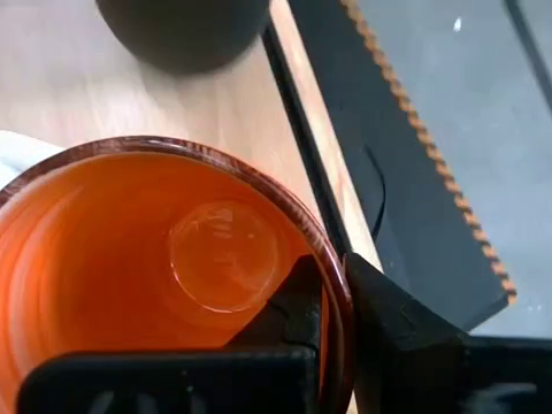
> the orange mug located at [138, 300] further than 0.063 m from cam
Yes.
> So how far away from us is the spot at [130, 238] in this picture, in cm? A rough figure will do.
The spot at [130, 238] sits about 13 cm away.
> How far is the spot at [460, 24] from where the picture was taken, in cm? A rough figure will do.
The camera is 137 cm from the spot at [460, 24].
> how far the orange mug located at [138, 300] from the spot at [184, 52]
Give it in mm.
Best guess: 150 mm.
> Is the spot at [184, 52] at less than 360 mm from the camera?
Yes.
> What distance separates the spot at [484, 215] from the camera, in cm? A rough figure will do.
Estimated at 125 cm.
